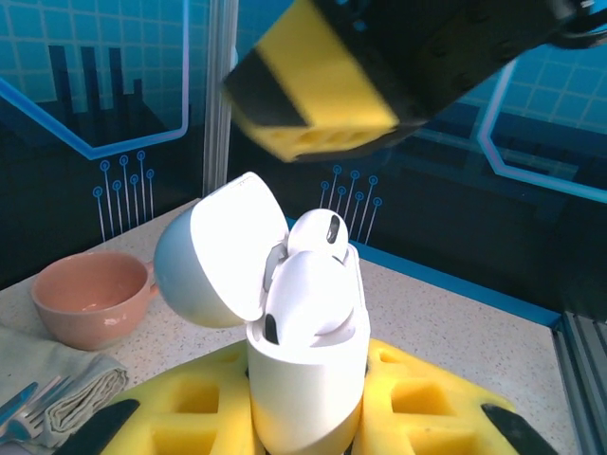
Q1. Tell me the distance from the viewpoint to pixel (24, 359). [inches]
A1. 14.5 inches.

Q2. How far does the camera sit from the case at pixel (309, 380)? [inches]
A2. The camera is 2.1 inches from the case at pixel (309, 380).

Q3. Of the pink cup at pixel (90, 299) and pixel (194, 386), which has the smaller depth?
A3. The closer one is pixel (194, 386).

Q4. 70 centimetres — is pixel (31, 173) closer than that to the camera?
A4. Yes.

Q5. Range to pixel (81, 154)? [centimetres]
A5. The depth is 53.3 centimetres.

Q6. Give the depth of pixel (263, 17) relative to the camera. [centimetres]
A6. The depth is 66.5 centimetres.

